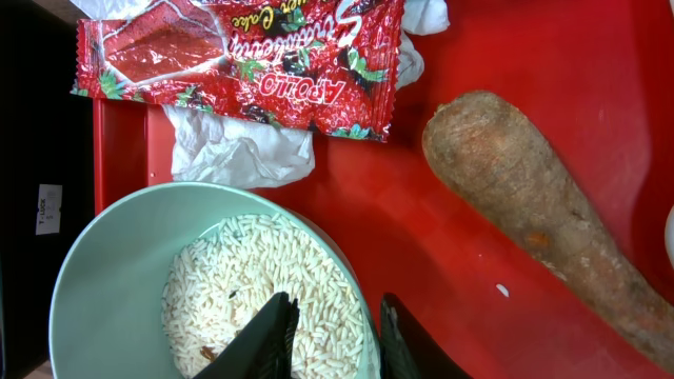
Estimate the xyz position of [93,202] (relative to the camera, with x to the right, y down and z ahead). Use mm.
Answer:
(-123, 6, 170)

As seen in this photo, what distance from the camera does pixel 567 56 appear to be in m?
0.123

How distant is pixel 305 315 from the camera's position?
0.441 ft

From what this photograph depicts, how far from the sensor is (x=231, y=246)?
0.142 m

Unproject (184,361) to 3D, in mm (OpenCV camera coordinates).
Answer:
(-67, 75, 148)

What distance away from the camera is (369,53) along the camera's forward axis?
0.111 metres

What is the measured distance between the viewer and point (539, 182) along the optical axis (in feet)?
0.332

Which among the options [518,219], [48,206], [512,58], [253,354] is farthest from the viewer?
[48,206]

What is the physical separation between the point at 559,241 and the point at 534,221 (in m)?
0.010

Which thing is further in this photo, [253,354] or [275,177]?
[275,177]

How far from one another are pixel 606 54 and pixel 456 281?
9.9 cm

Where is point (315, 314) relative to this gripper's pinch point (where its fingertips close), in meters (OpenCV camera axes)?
(-0.008, 0.015, 0.039)

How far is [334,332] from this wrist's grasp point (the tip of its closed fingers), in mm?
43

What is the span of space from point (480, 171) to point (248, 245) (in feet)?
0.304

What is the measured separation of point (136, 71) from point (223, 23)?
45 millimetres

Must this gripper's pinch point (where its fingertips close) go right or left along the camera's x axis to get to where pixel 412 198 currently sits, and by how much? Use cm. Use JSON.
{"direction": "right", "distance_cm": 3.1}

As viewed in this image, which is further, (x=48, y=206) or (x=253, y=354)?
(x=48, y=206)

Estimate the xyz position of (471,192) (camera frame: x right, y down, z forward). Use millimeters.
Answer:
(43, 1, 109)

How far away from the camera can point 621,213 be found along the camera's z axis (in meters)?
0.123

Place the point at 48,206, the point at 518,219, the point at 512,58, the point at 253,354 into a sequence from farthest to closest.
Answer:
1. the point at 48,206
2. the point at 512,58
3. the point at 518,219
4. the point at 253,354

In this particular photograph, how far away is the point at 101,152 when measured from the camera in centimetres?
14.7

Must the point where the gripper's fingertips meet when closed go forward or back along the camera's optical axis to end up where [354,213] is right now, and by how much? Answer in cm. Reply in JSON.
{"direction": "forward", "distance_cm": 4.7}

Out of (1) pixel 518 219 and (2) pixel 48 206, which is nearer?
(1) pixel 518 219

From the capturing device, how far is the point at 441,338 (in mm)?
138

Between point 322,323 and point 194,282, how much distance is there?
0.059m

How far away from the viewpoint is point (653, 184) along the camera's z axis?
0.393ft

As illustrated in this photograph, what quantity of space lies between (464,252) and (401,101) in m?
0.065
